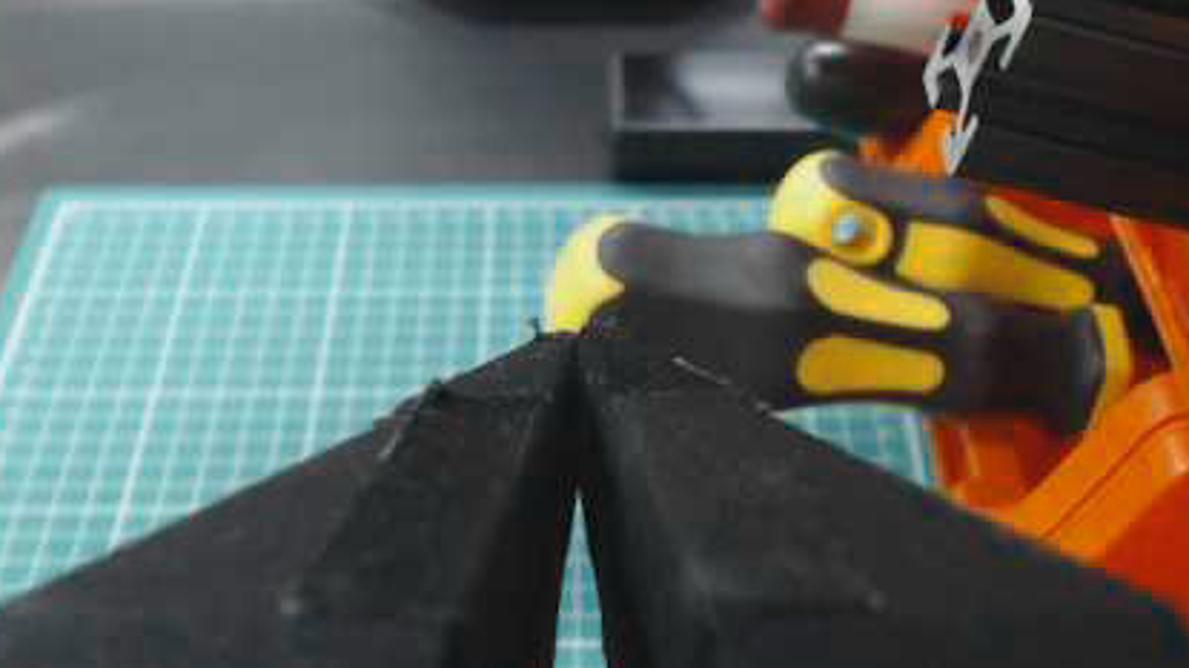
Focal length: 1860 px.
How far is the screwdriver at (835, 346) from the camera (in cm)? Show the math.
Real size ≈ 2.3 cm
Endpoints: (824, 399), (853, 268)
Apparent size = √((853 − 824)² + (399 − 268)²) = 134 px
Distance from the camera = focal length × real size ÷ apparent size = 1860 × 2.3 ÷ 134 = 31.9 cm
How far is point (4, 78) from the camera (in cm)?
64.5
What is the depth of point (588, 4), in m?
0.679
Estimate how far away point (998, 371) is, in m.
0.313
